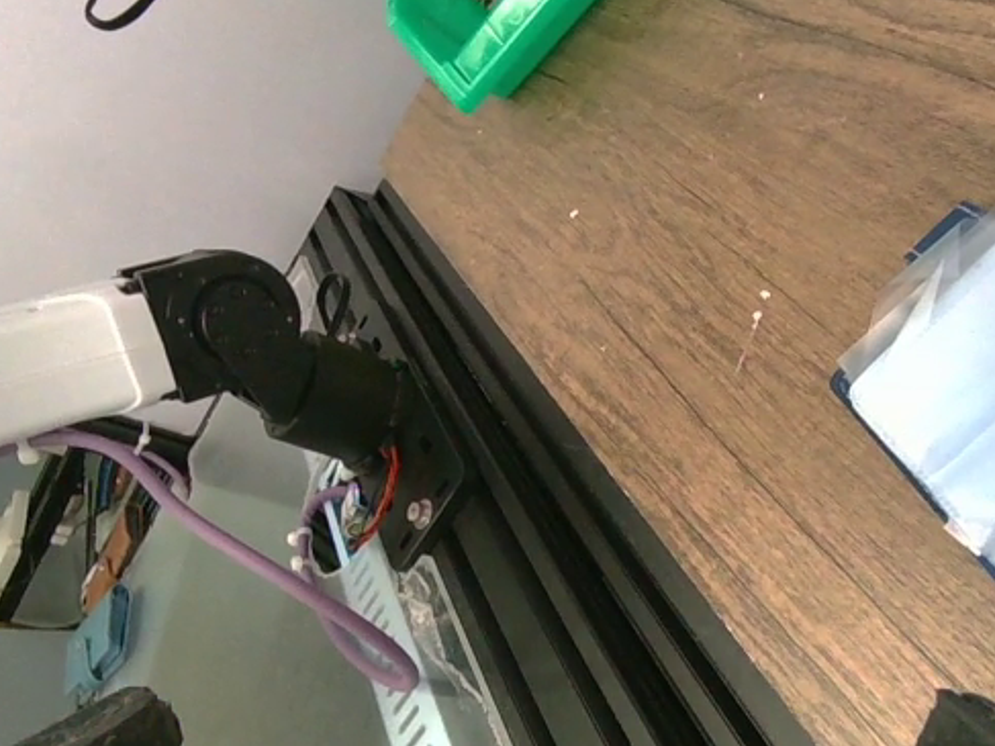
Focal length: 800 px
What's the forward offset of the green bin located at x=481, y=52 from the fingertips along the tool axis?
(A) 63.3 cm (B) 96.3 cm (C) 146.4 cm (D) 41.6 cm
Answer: (D) 41.6 cm
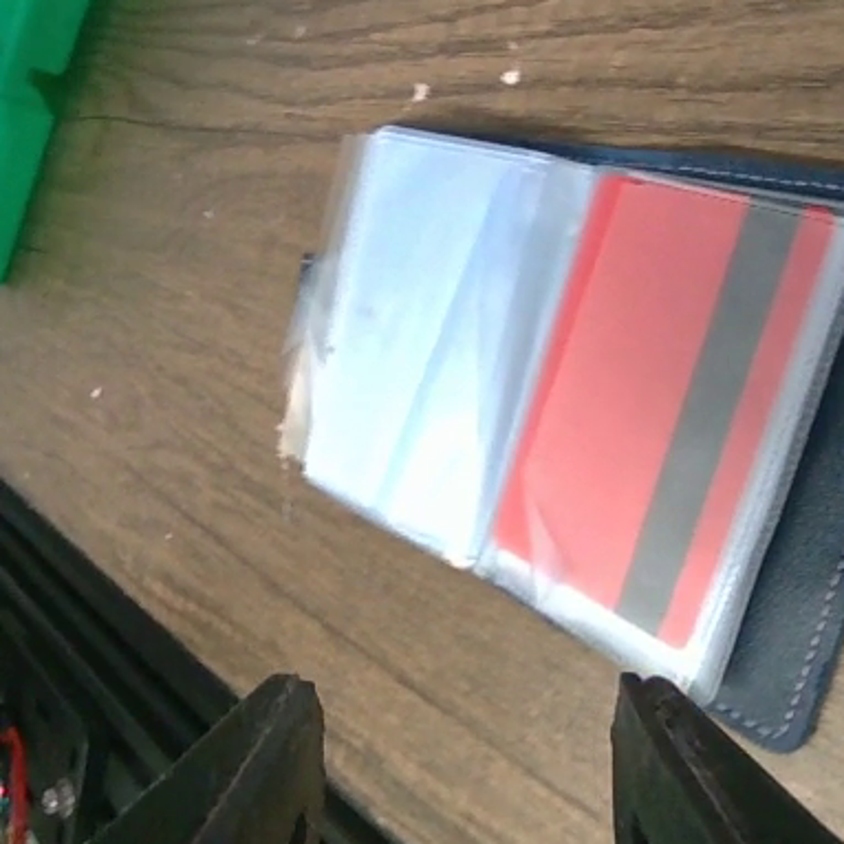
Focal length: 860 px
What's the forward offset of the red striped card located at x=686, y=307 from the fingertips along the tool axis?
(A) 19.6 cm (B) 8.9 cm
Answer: (B) 8.9 cm
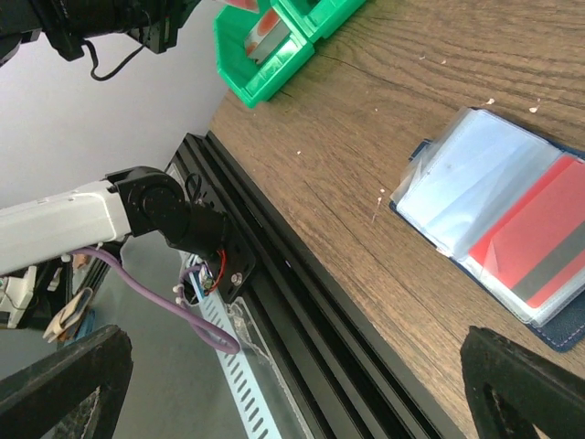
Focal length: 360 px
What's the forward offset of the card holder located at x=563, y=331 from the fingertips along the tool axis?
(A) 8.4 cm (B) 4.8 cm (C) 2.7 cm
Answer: (A) 8.4 cm
